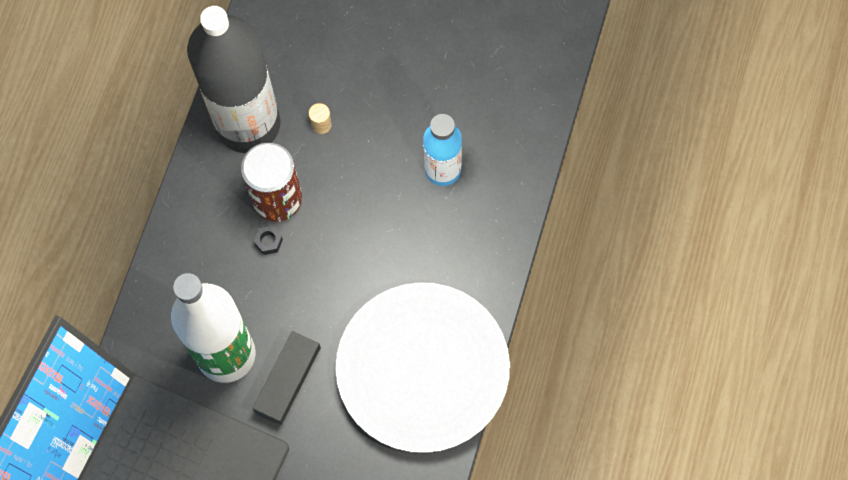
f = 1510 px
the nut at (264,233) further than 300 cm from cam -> nope
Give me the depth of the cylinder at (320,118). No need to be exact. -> 199 cm
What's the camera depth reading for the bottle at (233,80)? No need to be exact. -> 181 cm
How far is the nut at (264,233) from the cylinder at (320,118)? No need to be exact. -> 17 cm
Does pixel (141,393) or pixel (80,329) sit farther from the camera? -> pixel (80,329)
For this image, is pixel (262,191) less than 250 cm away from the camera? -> yep
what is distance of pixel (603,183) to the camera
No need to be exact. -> 278 cm
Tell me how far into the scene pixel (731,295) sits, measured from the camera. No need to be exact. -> 271 cm
